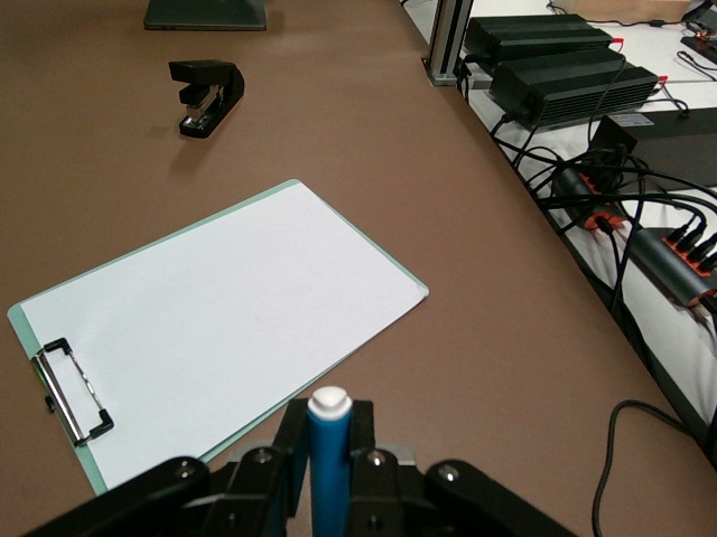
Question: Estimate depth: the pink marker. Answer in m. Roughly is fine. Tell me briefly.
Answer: I can't find the pink marker in this picture.

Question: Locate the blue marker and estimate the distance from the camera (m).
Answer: (332, 453), 0.14 meters

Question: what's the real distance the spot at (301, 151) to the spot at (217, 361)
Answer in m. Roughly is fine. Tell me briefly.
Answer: Between the spot at (301, 151) and the spot at (217, 361), the distance is 0.31 meters.

